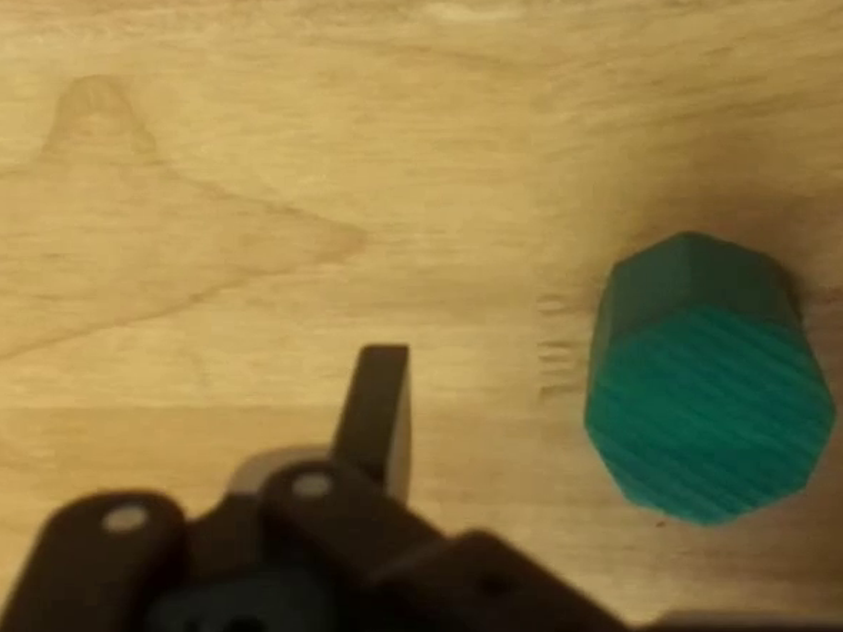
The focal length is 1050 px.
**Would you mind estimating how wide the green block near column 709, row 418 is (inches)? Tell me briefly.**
The green block near column 709, row 418 is approximately 1.5 inches in width.

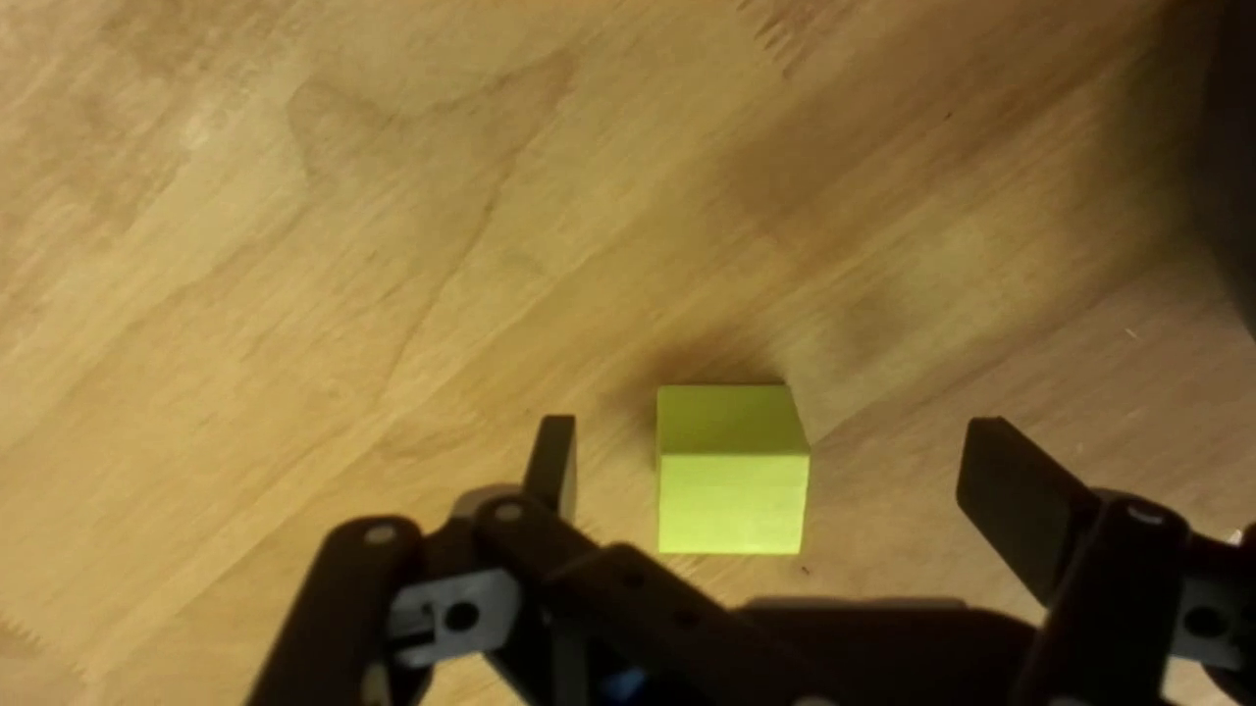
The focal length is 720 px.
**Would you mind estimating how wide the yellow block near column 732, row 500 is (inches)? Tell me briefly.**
The yellow block near column 732, row 500 is approximately 1.4 inches in width.

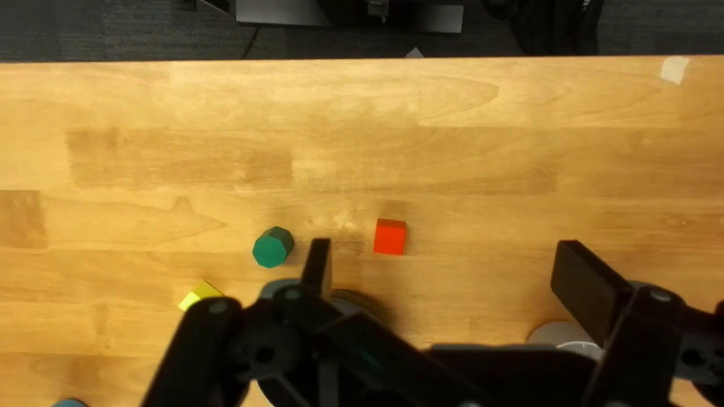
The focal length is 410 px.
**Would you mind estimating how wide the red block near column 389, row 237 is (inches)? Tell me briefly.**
The red block near column 389, row 237 is approximately 1.4 inches in width.

